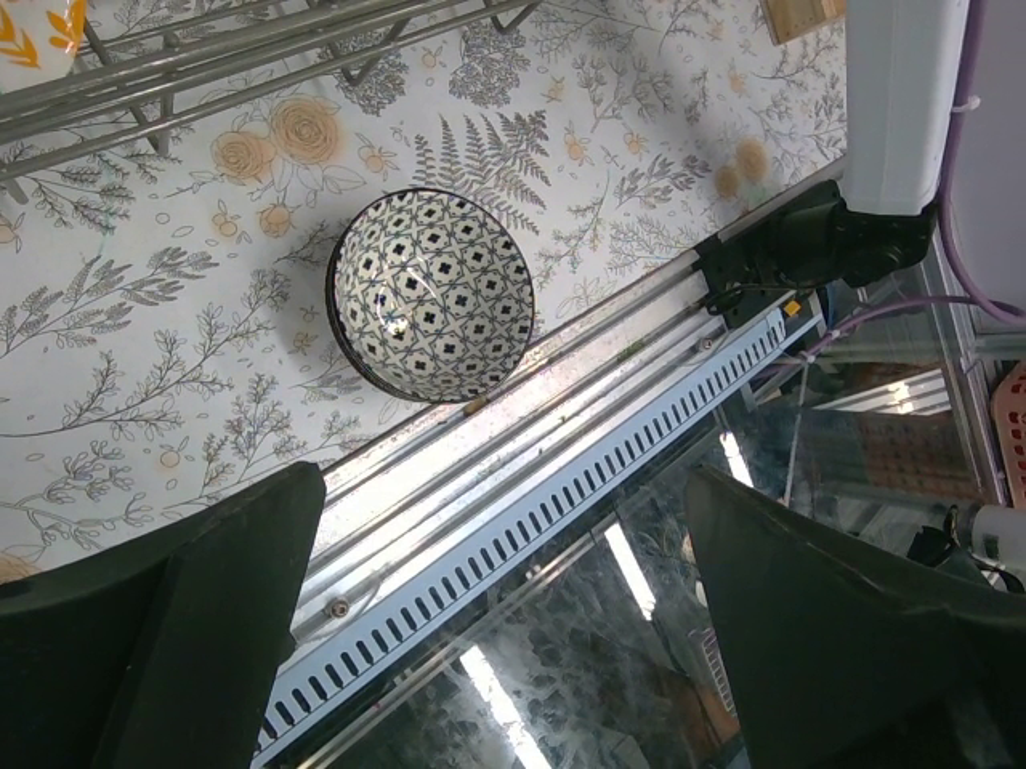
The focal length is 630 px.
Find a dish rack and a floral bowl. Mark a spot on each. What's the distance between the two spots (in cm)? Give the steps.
Dish rack: pixel (125, 88), depth ≈ 18.9 cm
Floral bowl: pixel (428, 279), depth ≈ 37.4 cm
Difference across the image ≈ 7.2 cm
Depth difference = 37.4 - 18.9 = 18.5 cm
Straight-line distance = √(difference across the image² + depth difference²) = √(7.2² + 18.5²) = 19.9 cm
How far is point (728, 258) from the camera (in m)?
0.530
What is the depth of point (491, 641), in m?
0.431
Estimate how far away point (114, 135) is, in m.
0.304
